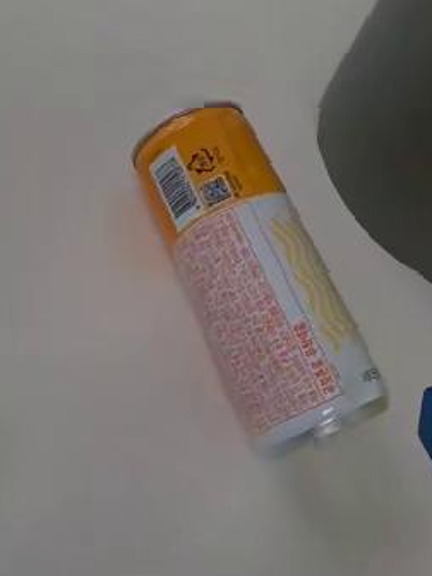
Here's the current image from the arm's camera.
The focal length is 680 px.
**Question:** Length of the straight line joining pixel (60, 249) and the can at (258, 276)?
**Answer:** Approx. 3.4 inches.

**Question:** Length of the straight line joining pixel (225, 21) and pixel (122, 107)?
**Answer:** Approx. 3.7 inches.

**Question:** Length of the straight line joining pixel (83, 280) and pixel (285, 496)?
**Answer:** Approx. 4.5 inches.

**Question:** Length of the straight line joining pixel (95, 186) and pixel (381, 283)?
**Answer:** Approx. 5.6 inches.

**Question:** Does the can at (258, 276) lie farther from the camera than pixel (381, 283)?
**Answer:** No.

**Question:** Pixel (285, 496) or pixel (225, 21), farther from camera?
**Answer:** Pixel (225, 21).

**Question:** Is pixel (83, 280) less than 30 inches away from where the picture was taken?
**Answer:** Yes.

